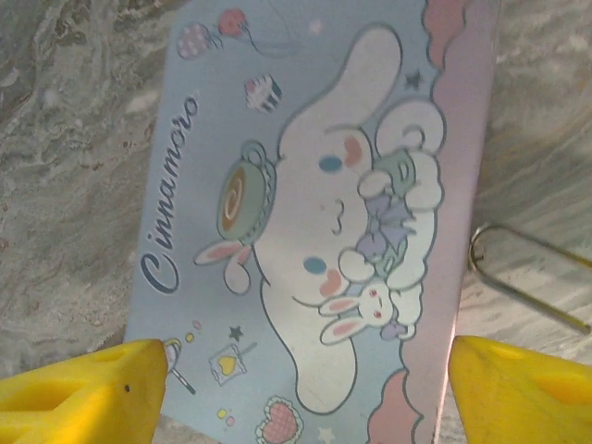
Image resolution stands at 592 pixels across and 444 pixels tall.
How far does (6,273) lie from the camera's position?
12.79 inches

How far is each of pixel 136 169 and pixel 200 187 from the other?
149 millimetres

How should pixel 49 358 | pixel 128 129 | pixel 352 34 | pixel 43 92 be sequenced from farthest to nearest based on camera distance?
pixel 43 92 > pixel 49 358 > pixel 128 129 > pixel 352 34

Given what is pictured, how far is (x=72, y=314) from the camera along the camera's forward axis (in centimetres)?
28.5

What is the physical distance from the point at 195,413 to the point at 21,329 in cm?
25.9

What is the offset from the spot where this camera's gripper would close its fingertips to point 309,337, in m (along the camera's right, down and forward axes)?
(0.002, 0.005, 0.035)

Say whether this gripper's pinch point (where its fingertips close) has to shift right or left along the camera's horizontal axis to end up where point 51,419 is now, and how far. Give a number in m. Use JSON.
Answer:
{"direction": "left", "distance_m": 0.041}

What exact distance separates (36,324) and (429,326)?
331 mm

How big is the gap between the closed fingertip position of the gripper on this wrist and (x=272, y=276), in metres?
0.043

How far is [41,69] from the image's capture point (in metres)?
0.319

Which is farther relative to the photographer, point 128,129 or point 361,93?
point 128,129

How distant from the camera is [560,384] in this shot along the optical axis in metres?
0.070

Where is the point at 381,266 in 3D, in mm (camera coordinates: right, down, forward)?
(25, 14, 114)

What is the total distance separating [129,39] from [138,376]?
0.279 meters

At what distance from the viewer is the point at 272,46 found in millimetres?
125

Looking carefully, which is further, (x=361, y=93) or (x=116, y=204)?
(x=116, y=204)

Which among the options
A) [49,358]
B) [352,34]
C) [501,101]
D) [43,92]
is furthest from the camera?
[43,92]

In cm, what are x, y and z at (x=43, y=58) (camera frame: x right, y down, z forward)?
(-22.9, -14.6, 31.9)

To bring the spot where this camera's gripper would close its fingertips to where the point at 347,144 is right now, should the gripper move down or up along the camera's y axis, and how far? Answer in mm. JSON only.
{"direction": "up", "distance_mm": 60}

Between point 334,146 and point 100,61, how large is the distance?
0.857 feet

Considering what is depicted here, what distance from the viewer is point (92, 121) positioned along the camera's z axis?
0.288 metres

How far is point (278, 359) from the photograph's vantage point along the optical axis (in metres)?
0.133

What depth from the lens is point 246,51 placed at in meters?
0.128

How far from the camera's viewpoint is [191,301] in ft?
0.476

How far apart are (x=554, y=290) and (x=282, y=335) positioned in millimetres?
121

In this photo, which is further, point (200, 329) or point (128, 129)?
point (128, 129)

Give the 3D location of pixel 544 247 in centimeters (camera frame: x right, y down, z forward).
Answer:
(10.8, 1.1, 15.9)
